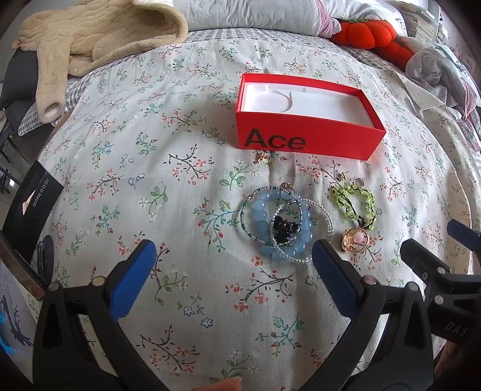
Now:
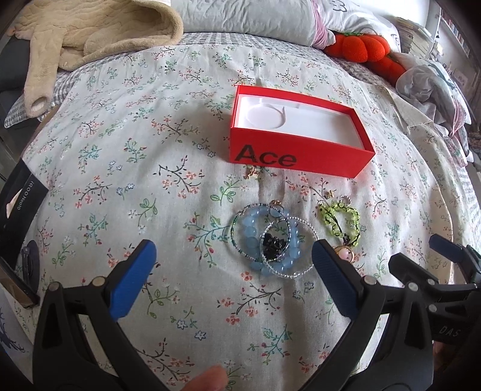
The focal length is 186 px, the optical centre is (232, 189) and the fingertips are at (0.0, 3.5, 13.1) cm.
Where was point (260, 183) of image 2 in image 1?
[270, 167]
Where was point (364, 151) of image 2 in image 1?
[374, 130]
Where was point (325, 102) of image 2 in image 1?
[332, 84]
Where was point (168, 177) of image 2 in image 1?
[178, 165]
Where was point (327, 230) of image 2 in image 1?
[340, 212]
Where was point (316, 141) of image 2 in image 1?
[324, 121]
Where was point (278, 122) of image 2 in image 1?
[286, 106]
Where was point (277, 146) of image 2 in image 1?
[285, 129]
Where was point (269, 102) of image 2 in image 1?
[275, 88]
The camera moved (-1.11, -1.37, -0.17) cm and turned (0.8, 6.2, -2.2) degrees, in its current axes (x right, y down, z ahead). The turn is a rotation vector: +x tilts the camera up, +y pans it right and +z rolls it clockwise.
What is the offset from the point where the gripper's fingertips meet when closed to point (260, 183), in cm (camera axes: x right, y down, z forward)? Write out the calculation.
Match in image 1: (270, 167)
Lens distortion: small
Without the rotation = (270, 167) rotated by (-0.8, -6.2, 2.2) degrees = (250, 171)
Disparity in y = 171 - 183 = -12 px
Pixels from centre = 171 - 189 = -18 px
Depth = (focal length × move down - pixels from centre × move ahead) / disparity = (186 × (-1.37) - (-18) × (-0.17)) / (-12) = (-254.82 - 3.06) / (-12) = -257.88 / (-12) = 21.5 cm
Right of the camera = (x - centre x) × depth / focal length = (260 - 232) × 21.5 / 186 = 3.2 cm
Down from the camera = (y - centre y) × depth / focal length = (183 - 189) × 21.5 / 186 = -0.7 cm
Offset = (right, down, depth) - fingertips = (3.2, -0.7, 21.5) - (0.0, 3.5, 13.1) = (3.2, -4.2, 8.4) cm
Between the fingers? no
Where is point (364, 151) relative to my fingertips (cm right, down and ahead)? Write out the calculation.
Match in image 1: (374, 130)
Lens distortion: too large to triangulate
Depth by eye ≈ 17.2 cm
Right of the camera ≈ 15.3 cm
Down from the camera ≈ -4.4 cm
Offset = (right, down, depth) - fingertips = (15.3, -4.4, 17.2) - (0.0, 3.5, 13.1) = (15.3, -7.9, 4.1) cm
Between the fingers? no
